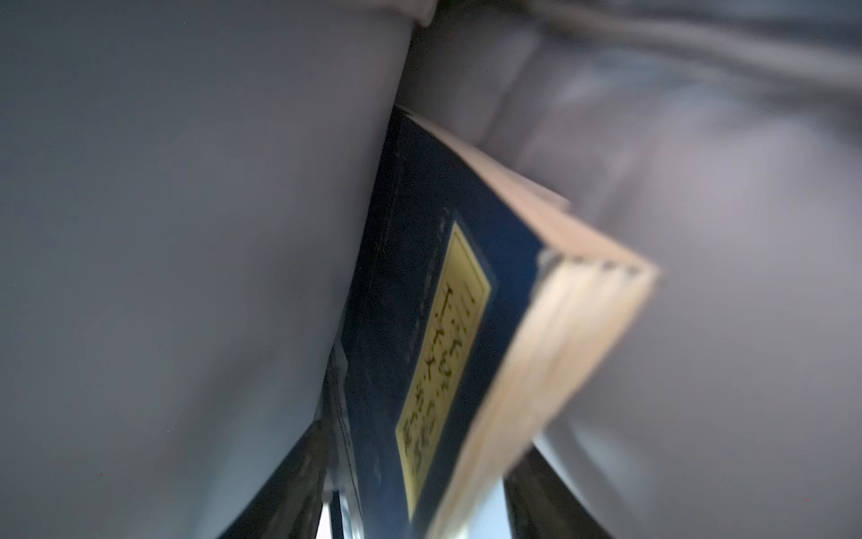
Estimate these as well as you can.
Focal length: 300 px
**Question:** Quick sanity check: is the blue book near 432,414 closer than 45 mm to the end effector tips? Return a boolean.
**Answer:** True

